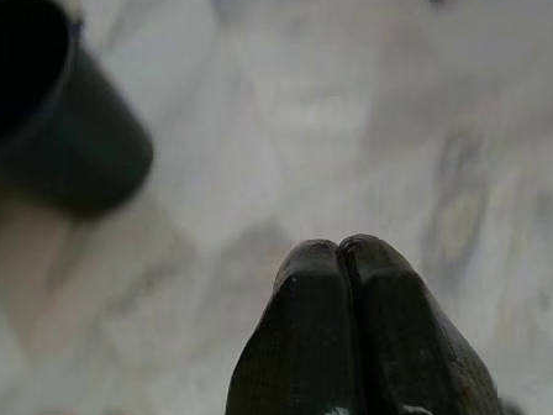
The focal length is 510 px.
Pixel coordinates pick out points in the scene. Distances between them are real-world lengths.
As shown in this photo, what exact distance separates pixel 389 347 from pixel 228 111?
0.870 m

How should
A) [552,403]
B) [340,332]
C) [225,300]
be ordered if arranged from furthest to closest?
[225,300]
[552,403]
[340,332]

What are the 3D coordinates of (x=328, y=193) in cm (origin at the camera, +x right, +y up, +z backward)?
(8.5, 2.4, -79.6)

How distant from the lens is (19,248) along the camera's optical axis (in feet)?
3.015

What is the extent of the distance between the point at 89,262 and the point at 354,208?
1.524ft

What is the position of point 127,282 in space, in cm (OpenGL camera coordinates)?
(-24.7, -12.4, -84.1)

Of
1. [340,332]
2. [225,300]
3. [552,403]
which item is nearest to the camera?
[340,332]

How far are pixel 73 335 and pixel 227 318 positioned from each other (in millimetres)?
271

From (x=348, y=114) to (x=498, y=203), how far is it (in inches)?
11.11

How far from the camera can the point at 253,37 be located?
3.108ft

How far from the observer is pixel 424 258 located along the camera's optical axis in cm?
70.7

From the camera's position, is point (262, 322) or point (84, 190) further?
point (84, 190)

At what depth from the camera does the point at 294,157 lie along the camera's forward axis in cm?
83.7

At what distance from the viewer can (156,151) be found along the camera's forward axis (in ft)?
3.007

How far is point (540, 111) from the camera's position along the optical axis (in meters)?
0.773

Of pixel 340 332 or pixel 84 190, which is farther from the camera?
pixel 84 190

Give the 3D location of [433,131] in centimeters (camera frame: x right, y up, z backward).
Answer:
(25.4, 12.3, -79.3)

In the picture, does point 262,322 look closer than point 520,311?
Yes

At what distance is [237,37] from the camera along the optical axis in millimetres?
958

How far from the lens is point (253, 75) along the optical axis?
0.916 metres

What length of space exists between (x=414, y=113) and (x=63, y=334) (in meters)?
0.686

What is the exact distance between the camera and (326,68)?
2.895ft

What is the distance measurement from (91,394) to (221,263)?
28.7 cm
